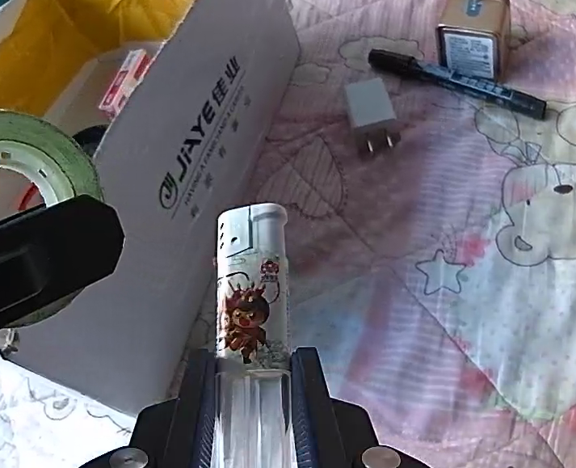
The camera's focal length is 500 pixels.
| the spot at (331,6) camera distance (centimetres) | 41.3 |
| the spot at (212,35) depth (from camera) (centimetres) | 25.6 |
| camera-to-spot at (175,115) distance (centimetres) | 23.7 |
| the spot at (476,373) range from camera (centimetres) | 22.7 |
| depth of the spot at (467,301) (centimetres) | 24.7 |
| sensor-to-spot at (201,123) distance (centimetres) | 26.0 |
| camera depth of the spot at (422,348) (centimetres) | 24.0 |
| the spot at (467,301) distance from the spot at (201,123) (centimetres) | 16.9 |
